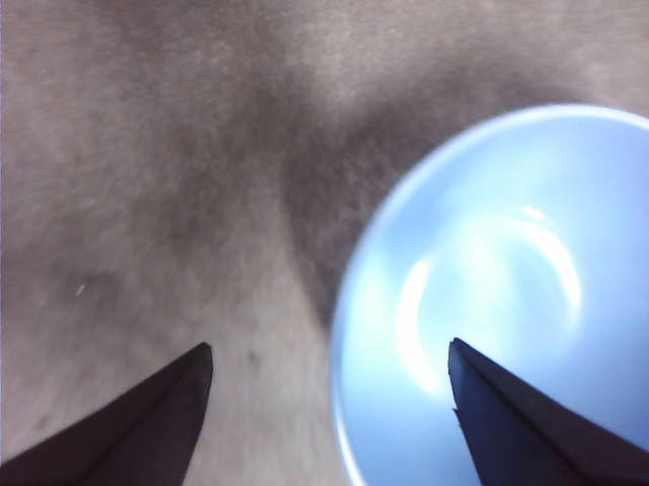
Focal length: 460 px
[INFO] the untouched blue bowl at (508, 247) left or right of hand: right
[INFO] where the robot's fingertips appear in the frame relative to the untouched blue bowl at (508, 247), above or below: below
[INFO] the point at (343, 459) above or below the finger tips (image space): below
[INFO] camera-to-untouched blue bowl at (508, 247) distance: 6.7 inches
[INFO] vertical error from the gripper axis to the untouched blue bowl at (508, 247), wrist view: 0.4 inches up
